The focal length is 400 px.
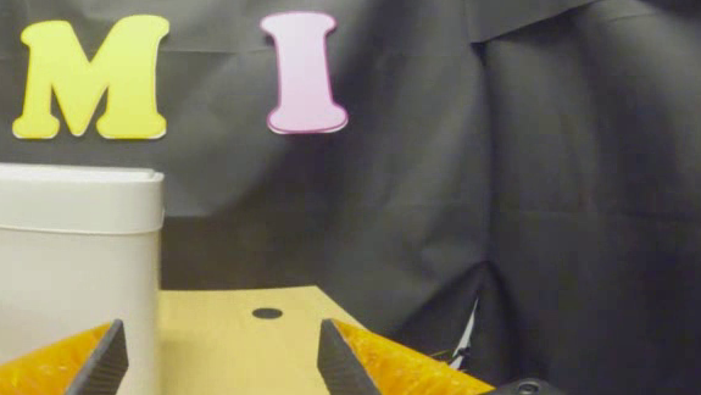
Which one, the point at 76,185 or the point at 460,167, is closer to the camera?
the point at 76,185

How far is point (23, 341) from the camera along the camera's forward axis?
22.3 centimetres

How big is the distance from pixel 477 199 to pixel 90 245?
0.826 metres

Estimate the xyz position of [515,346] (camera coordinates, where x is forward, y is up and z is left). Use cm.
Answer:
(82.1, -40.2, -42.1)

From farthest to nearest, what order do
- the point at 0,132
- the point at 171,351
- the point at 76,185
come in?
the point at 0,132
the point at 171,351
the point at 76,185

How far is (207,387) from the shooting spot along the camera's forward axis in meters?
0.405

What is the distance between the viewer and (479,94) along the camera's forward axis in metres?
0.869

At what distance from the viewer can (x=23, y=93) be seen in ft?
1.868

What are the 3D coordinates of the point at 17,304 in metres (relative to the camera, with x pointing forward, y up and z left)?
(0.216, -0.110, 0.251)

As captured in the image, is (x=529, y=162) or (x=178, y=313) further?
(x=529, y=162)

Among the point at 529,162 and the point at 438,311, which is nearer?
the point at 529,162

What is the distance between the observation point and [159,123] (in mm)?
682

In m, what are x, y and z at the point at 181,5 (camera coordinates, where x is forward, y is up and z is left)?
(0.677, 0.465, 0.337)

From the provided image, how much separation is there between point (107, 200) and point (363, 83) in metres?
0.667

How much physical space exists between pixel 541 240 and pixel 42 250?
85.8 cm

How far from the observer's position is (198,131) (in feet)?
2.333

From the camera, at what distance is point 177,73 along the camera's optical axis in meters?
0.687

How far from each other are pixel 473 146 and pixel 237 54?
1.898 ft

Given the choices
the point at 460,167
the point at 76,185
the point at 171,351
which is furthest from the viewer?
the point at 460,167

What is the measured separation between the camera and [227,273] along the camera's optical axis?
769 mm

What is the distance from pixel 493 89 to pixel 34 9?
1086mm

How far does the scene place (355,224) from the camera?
0.853 meters

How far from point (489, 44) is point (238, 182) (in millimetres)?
689
